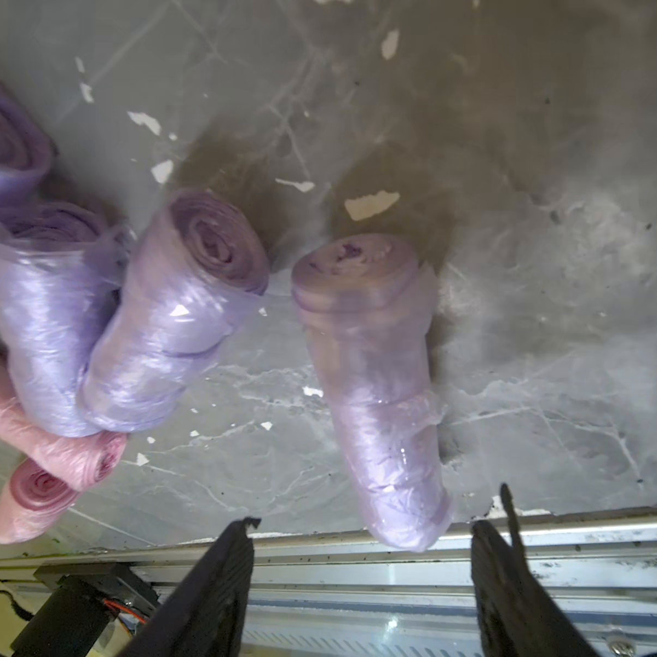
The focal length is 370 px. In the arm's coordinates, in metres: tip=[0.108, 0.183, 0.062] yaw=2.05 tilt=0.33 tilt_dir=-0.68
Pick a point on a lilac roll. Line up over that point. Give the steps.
Lilac roll: pixel (364, 293)
Going straight down, the gripper lands at: (376, 464)
Error right in the picture ≈ -0.006 m
Error up in the picture ≈ 0.053 m
Picture right, in the arm's axes = (cos(yaw), sin(yaw)) = (cos(2.05), sin(2.05)) = (-0.461, 0.887)
Picture up, in the arm's axes = (-sin(yaw), cos(yaw)) = (-0.887, -0.461)
Move = error right × picture right + error up × picture up = -0.006 × (-0.461, 0.887) + 0.053 × (-0.887, -0.461) = (-0.044, -0.030) m
Goal = tip + move = (0.108, 0.183) + (-0.044, -0.030) = (0.064, 0.153) m
Distance to move = √((-0.044)² + (-0.030)²) = 0.053 m
Lined up before the move (within 0.02 m)? 0.053 ≥ 0.02, so no
